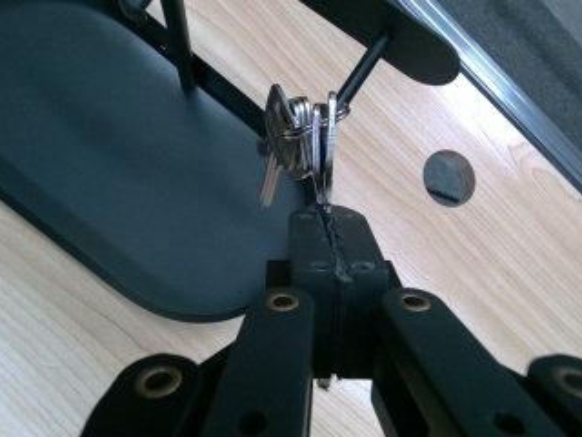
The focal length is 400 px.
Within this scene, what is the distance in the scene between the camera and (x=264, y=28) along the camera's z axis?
315 mm

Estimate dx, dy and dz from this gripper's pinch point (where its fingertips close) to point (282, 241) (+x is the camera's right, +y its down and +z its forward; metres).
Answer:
(-0.015, 0.010, 0.180)

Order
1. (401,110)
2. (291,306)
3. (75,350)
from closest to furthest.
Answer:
(291,306), (75,350), (401,110)

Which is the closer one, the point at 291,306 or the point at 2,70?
the point at 291,306

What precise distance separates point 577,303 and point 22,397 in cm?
42.8

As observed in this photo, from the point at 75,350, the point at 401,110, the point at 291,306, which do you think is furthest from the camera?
the point at 401,110

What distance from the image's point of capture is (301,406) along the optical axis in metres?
0.050

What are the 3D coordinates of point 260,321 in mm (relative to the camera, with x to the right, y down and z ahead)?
(-5, 18, 69)

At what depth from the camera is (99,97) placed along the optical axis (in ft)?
0.929

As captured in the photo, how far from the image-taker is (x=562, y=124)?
119.0 cm

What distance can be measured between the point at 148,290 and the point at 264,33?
0.216m

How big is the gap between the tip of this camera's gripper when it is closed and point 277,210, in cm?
18.3

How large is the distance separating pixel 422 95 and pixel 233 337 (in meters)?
0.250

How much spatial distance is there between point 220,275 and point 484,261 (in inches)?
8.46

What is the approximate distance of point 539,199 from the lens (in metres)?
0.345

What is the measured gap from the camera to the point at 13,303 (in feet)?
0.841

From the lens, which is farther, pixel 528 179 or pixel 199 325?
pixel 528 179

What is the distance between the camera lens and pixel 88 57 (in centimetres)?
28.6

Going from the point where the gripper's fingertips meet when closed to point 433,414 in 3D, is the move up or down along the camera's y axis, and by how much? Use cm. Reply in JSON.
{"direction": "down", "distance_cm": 2.0}

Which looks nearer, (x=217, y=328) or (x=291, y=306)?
(x=291, y=306)

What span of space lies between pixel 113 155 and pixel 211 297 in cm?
12.2

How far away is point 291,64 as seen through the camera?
0.315 meters

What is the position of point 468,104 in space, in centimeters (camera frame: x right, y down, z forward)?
(15.5, -10.0, 34.5)

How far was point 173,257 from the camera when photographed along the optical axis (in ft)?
0.908

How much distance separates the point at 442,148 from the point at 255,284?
194mm

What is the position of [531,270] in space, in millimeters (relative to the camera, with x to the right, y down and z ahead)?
(205, 44, 333)

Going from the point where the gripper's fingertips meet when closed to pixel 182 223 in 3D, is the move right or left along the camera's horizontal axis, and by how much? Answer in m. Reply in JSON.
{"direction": "left", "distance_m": 0.086}
